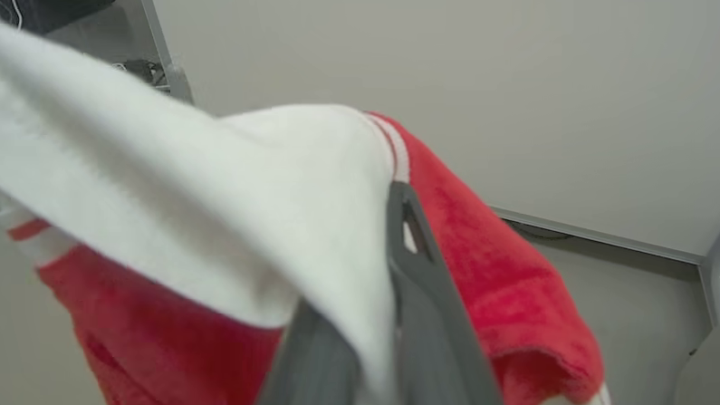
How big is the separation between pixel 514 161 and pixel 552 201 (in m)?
0.093

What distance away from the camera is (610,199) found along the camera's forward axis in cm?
63.4

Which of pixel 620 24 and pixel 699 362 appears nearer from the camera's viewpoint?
pixel 699 362

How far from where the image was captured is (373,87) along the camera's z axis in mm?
678

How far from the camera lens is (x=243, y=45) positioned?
2.405 ft

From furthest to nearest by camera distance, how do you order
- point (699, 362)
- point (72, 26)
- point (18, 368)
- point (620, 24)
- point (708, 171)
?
point (72, 26), point (18, 368), point (708, 171), point (620, 24), point (699, 362)

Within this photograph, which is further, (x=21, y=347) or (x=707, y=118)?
(x=21, y=347)

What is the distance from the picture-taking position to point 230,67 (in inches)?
30.47

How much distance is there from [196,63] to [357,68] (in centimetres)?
32.6

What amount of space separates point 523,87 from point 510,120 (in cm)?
5.4

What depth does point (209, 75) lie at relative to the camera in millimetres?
812

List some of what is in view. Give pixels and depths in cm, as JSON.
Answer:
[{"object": "white partition", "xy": [488, 14], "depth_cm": 53.5}]

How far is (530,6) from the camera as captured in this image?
50.9cm

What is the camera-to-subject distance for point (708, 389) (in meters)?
0.386

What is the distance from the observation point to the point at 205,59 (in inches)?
31.04

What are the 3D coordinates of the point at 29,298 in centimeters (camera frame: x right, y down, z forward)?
(-54.7, 15.8, 75.5)

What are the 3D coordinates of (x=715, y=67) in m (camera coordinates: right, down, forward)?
(0.408, -0.154, 0.466)

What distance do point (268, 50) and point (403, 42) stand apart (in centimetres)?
23.7
